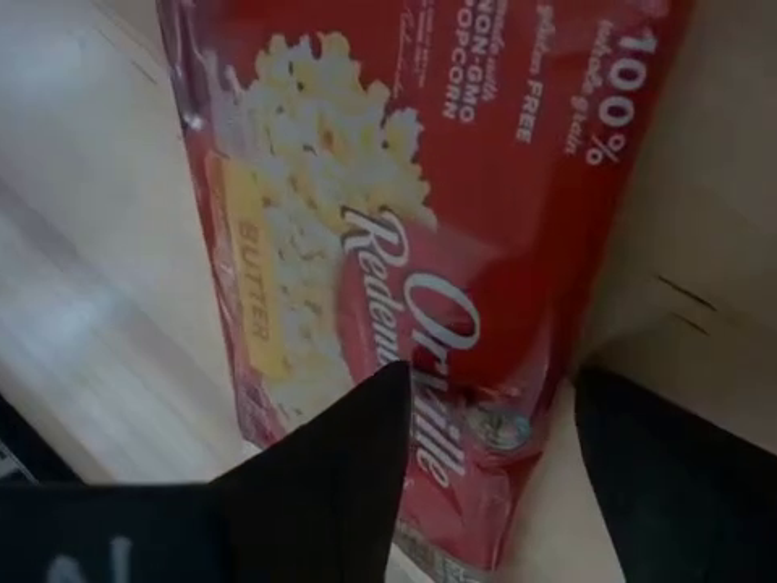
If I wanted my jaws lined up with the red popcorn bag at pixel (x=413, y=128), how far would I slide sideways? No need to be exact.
Left by 17 mm.
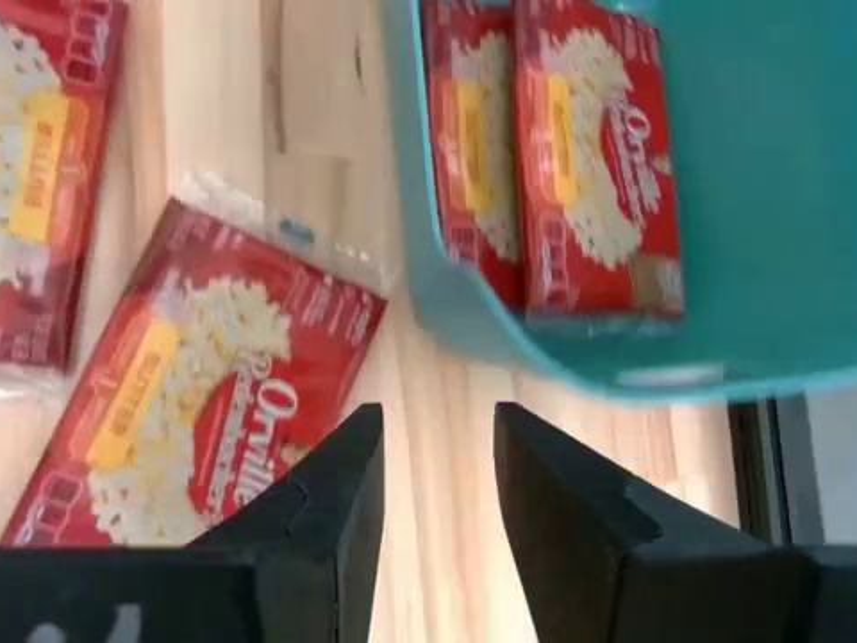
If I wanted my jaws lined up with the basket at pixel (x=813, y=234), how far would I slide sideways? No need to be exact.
Right by 172 mm.
